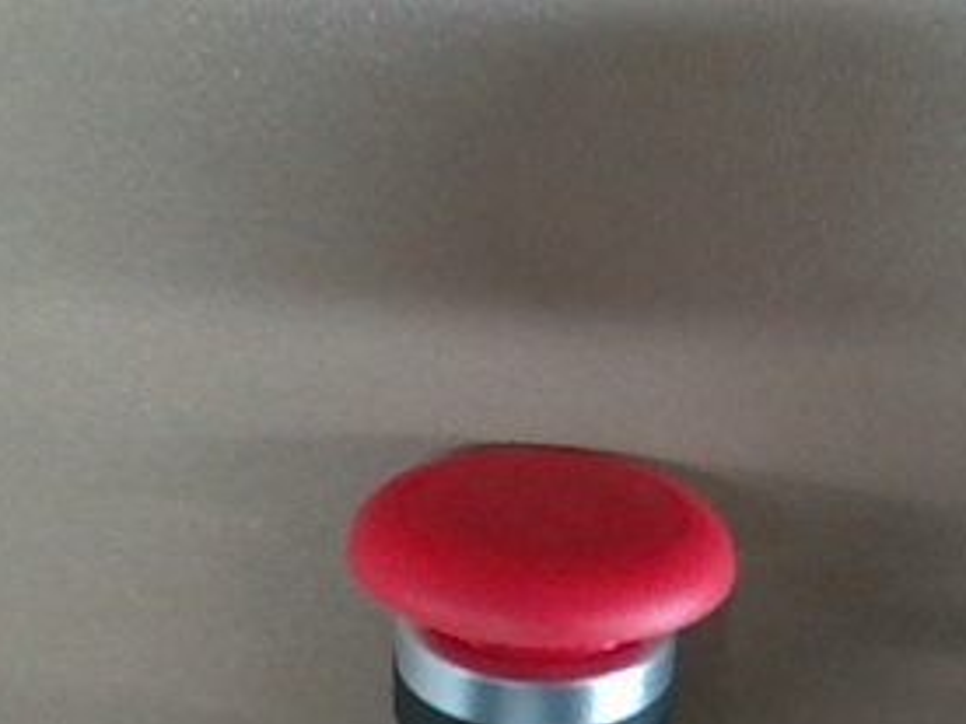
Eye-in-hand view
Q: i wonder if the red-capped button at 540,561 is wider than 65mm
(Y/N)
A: N
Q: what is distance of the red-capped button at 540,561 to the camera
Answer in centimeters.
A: 13.7cm
